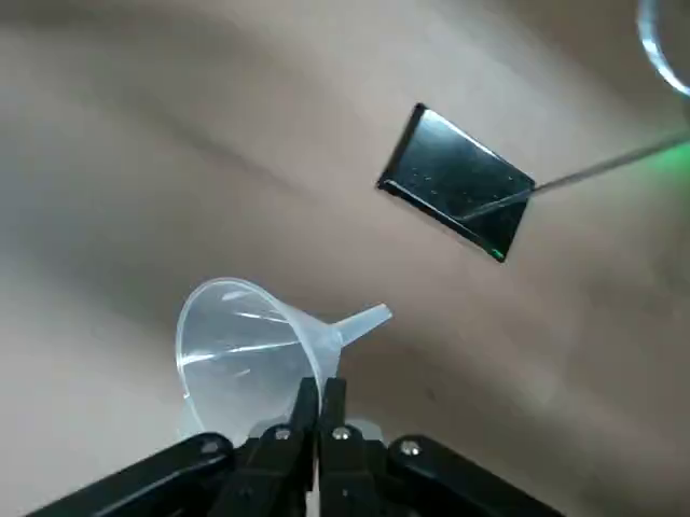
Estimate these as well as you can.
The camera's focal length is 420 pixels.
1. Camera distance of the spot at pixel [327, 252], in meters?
0.514 m, roughly.
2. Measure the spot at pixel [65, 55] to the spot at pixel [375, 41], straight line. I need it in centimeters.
It's about 37.1 cm.
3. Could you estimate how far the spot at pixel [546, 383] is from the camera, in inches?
22.9 in or so.
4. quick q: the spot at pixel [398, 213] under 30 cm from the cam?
nope
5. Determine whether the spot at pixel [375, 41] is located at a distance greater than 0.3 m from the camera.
yep
